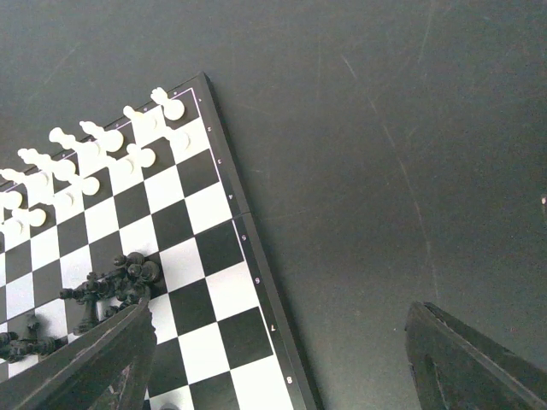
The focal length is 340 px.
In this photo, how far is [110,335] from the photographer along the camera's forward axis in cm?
7.2

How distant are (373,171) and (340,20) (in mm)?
138

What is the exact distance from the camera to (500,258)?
19.7 centimetres

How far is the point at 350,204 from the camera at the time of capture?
234mm

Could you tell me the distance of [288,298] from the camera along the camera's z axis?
0.230 m

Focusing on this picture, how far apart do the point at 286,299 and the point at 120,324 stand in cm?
16.4

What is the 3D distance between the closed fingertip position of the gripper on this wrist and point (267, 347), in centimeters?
12.8

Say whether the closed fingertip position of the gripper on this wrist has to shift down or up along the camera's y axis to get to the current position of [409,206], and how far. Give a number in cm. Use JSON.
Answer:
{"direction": "up", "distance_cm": 3.3}

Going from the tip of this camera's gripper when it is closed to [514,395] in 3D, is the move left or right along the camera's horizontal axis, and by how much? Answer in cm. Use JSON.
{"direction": "right", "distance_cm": 3.7}

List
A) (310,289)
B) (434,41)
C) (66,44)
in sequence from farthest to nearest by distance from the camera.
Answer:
1. (66,44)
2. (434,41)
3. (310,289)

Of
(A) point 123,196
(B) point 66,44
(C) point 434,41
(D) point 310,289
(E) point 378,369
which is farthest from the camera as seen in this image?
(B) point 66,44

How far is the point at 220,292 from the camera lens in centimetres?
23.0

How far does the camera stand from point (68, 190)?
0.301 m

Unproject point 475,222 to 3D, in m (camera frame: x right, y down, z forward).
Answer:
(0.128, 0.010, 0.207)

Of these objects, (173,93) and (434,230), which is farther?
(173,93)

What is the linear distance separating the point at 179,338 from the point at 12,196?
0.727 ft

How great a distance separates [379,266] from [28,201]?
319 millimetres

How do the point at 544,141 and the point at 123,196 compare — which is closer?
the point at 544,141

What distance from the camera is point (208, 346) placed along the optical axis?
8.75 inches

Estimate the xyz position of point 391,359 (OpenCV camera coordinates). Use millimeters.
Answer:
(74, 93, 201)

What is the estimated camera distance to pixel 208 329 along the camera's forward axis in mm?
226

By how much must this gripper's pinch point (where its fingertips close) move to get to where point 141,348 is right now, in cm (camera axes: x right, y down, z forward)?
(-3.6, 0.4, -0.9)

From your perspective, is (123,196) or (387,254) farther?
(123,196)

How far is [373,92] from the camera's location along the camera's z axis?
252 mm

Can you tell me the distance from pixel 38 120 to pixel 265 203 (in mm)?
295

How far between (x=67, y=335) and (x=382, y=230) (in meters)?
0.252

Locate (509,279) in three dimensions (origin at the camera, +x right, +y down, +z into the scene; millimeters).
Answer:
(140, 43, 193)
